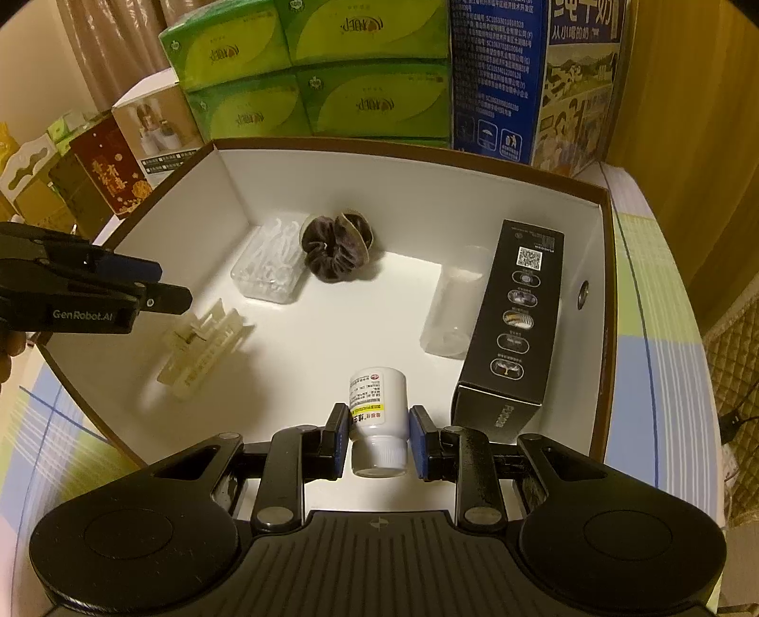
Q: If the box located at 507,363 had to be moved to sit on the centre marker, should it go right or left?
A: Left.
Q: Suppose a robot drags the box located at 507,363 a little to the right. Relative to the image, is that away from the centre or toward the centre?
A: Away from the centre.
